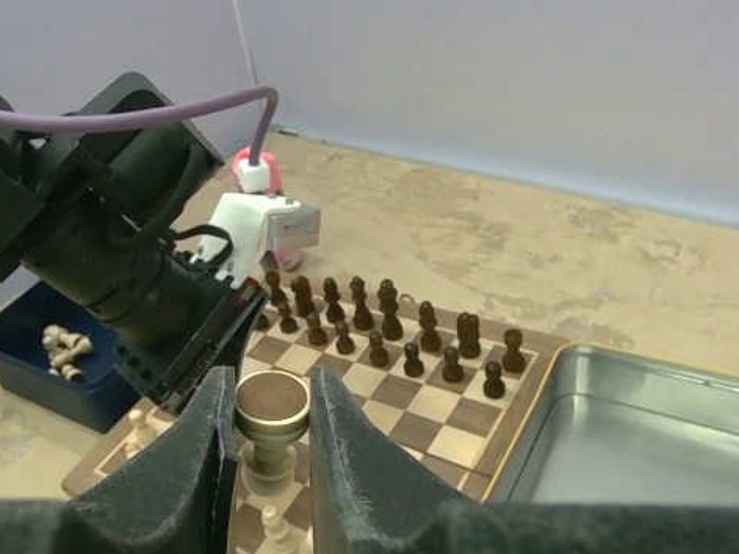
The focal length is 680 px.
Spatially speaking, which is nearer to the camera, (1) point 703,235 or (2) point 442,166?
(1) point 703,235

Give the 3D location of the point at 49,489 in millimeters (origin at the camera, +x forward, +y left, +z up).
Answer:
(511, 258, -171)

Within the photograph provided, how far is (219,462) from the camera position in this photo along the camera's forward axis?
0.303 feet

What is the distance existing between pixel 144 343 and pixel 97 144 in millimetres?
128

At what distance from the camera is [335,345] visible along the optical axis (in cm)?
56.6

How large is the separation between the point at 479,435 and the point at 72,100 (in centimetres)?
61.7

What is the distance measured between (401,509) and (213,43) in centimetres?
94.0

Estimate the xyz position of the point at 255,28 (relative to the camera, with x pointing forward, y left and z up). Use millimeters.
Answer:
(938, 158, 340)

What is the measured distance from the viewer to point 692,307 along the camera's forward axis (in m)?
0.58

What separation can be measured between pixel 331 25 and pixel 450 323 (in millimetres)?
468

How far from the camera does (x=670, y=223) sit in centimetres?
67.5

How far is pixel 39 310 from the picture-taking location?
0.65 metres

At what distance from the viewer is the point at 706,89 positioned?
64.5 centimetres

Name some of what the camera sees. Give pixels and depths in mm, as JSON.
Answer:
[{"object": "blue tray", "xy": [21, 365], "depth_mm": 554}]

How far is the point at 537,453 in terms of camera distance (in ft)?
1.56

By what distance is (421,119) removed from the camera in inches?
33.53

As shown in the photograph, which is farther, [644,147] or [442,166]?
[442,166]

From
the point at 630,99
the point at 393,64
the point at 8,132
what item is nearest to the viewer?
the point at 8,132
